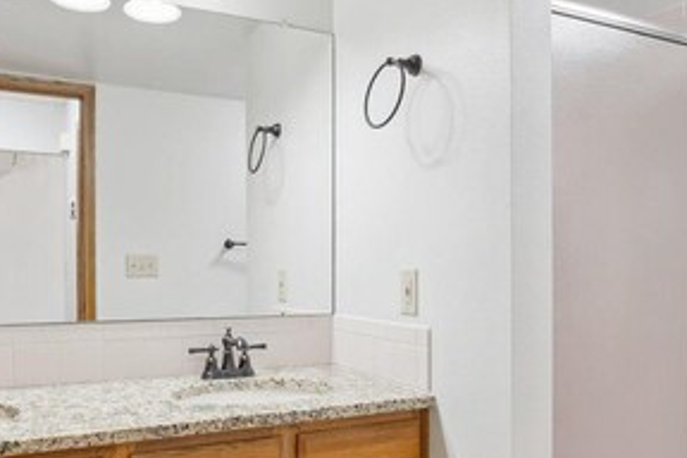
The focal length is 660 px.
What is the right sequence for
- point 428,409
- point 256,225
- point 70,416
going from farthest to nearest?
1. point 256,225
2. point 428,409
3. point 70,416

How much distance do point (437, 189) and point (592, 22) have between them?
682 mm

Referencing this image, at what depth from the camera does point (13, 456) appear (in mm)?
1374

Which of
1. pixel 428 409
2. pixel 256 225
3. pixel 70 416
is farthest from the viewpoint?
pixel 256 225

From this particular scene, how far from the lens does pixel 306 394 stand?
198 cm

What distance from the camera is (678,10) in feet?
7.70

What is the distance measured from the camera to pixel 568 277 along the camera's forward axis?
72.0 inches

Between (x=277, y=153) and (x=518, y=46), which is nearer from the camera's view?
(x=518, y=46)

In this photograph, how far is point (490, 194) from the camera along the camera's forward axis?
1.65m

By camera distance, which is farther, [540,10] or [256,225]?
[256,225]

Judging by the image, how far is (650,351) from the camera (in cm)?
199

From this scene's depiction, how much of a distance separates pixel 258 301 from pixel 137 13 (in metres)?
1.01

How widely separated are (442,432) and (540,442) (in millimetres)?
294

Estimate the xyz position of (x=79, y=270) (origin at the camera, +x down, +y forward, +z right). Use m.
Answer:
(0.13, 2.02, -0.81)

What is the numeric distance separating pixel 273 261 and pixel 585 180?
1.06m

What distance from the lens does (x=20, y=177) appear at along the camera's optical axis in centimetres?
197

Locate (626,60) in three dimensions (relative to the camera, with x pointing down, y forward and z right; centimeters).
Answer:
(-50, 198, 85)

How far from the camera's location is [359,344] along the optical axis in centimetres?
218

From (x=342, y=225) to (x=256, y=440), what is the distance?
0.91 meters

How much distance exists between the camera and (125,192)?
210 cm

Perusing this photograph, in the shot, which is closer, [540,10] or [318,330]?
[540,10]

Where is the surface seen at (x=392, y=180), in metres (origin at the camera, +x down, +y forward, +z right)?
(-0.15, 2.04, 0.15)

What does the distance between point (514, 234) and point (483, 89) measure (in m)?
0.39
